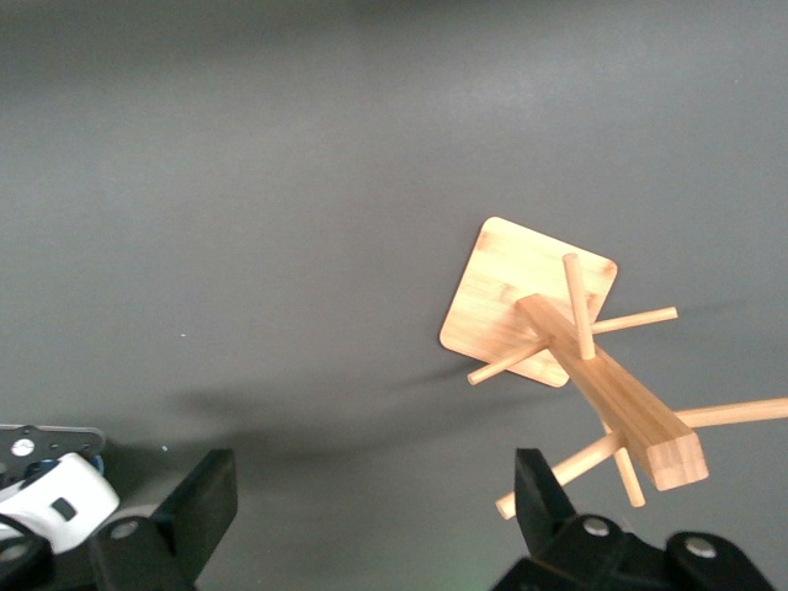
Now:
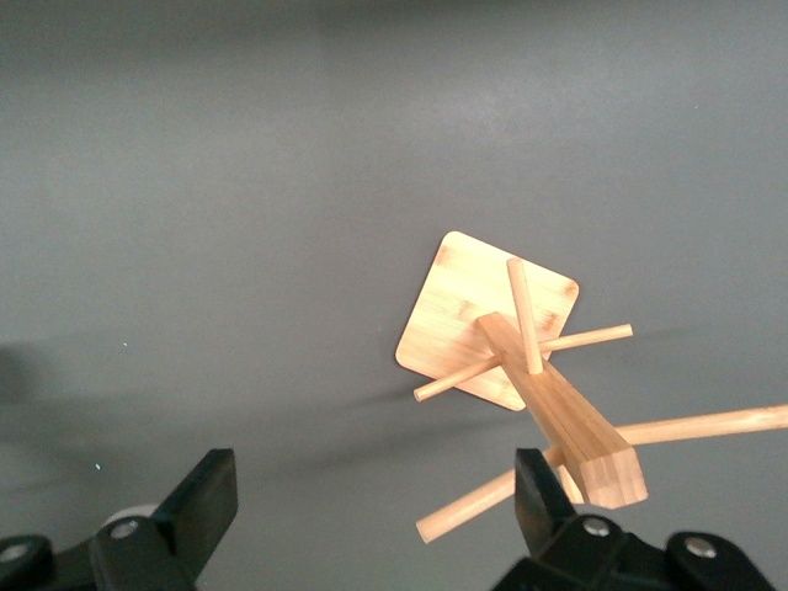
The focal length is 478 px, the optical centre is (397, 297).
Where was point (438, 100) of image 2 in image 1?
[476, 87]
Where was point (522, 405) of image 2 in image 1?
[563, 382]
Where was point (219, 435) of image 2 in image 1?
[275, 417]
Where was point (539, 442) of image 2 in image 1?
[579, 416]
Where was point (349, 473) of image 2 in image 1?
[397, 449]
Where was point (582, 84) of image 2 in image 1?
[620, 64]
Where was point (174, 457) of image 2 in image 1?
[233, 438]
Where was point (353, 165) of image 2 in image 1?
[394, 155]
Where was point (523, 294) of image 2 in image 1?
[579, 287]
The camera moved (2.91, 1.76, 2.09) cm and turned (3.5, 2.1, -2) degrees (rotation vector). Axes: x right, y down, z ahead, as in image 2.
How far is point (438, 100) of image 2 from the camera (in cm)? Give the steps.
Same point in image 1: (476, 87)
Lens distortion: small
Without the rotation = (476, 87) rotated by (-3.5, -2.1, 2) degrees = (463, 124)
Disparity in x = 463 - 438 = 25 px
Pixels from centre = 463 - 397 = 66 px
Depth = (focal length · move right - pixels from centre · move ahead) / disparity = (478 · 2.91 - 66 · 2.09) / 25 = (1390.98 - 137.94) / 25 = 1253.04 / 25 = 50.1 cm
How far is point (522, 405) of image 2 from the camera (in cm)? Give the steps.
Same point in image 1: (563, 382)
Lens distortion: small
Without the rotation = (563, 382) rotated by (-3.5, -2.1, 2) degrees = (542, 417)
Disparity in x = 542 - 522 = 20 px
Pixels from centre = 542 - 397 = 145 px
Depth = (focal length · move right - pixels from centre · move ahead) / disparity = (478 · 2.91 - 145 · 2.09) / 20 = (1390.98 - 303.05) / 20 = 1087.93 / 20 = 54.4 cm
